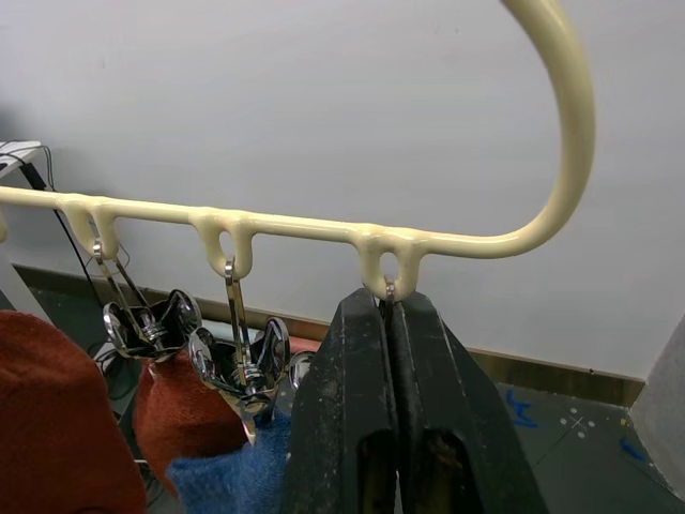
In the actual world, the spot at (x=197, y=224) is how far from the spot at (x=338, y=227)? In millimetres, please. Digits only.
36

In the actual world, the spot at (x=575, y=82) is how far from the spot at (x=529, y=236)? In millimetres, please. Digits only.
28

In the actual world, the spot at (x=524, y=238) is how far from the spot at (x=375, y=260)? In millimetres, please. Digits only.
30

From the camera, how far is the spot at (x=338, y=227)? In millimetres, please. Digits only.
93

